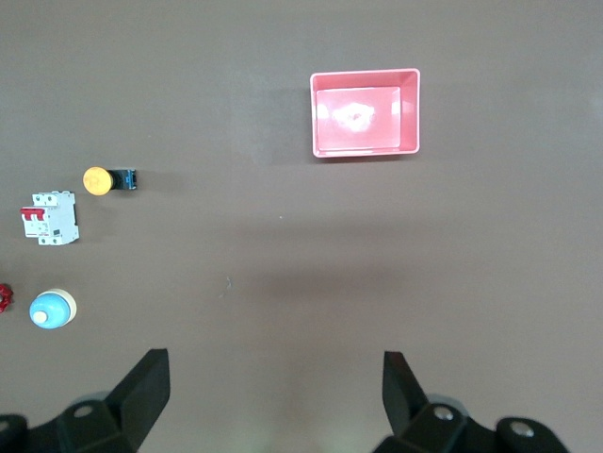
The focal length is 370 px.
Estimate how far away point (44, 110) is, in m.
0.554
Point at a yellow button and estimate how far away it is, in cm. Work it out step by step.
Position in the image: (97, 178)
Opposite edges: (83, 181), (112, 181)
Apparent size = 112 - 83 = 29 px
Physical size ≈ 4.1 cm
Distance from the camera = focal length × physical size / apparent size = 370 × 4.1 / 29 = 52.3 cm
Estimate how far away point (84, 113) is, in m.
0.554
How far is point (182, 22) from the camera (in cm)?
53.0
